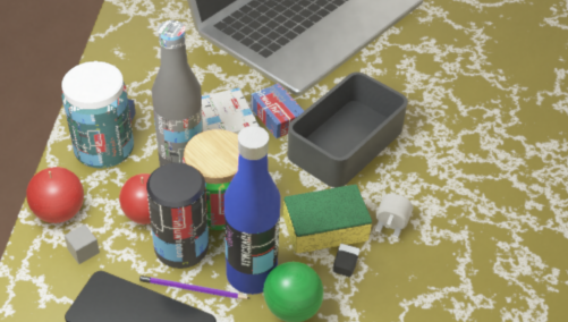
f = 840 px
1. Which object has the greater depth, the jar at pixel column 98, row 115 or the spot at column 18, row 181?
The spot at column 18, row 181.
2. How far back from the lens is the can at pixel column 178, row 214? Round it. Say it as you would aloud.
Ninety-one centimetres.
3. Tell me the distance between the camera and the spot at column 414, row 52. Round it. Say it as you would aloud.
One hundred twenty-seven centimetres.
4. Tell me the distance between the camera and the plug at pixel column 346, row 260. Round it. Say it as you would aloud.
Ninety-nine centimetres.
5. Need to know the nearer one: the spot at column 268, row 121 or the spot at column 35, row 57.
The spot at column 268, row 121.
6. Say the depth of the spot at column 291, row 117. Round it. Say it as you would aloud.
One hundred thirteen centimetres.
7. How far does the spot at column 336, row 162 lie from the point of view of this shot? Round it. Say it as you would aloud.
One hundred five centimetres.
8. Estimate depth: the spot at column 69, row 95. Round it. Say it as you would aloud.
One hundred one centimetres.
